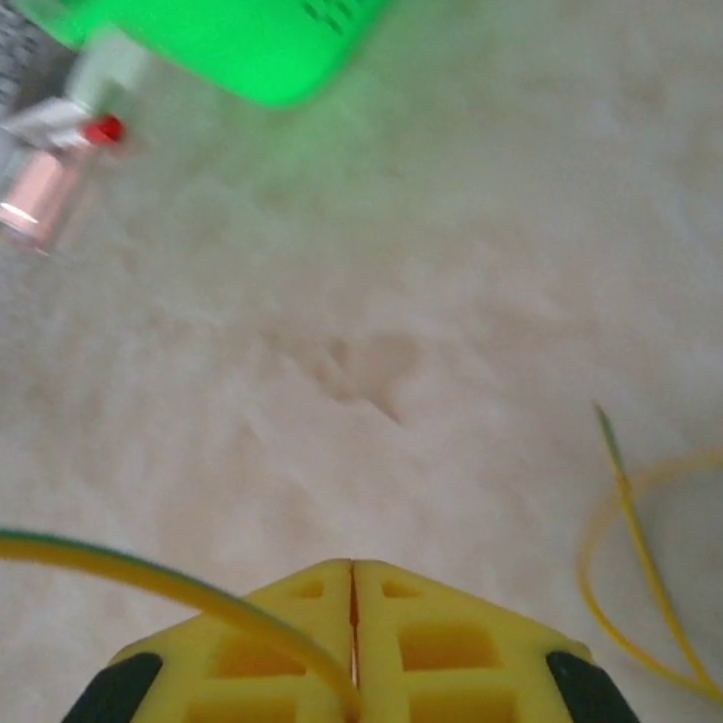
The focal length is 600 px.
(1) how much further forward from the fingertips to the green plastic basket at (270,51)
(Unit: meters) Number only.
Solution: 0.202
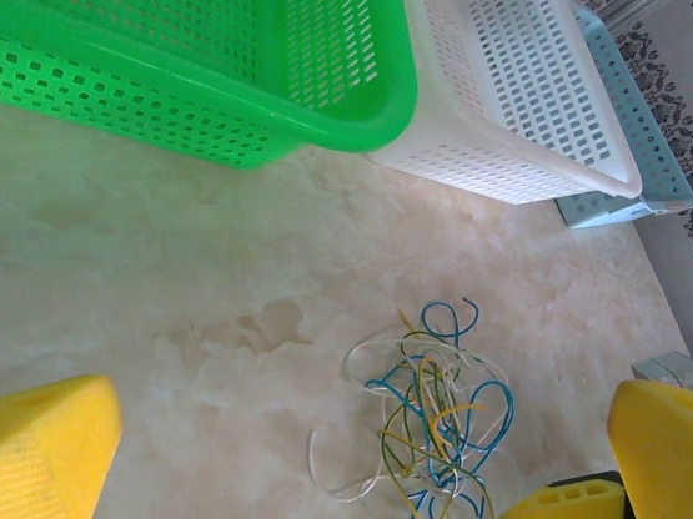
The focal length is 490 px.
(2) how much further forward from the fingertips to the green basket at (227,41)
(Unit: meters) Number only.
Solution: 0.272
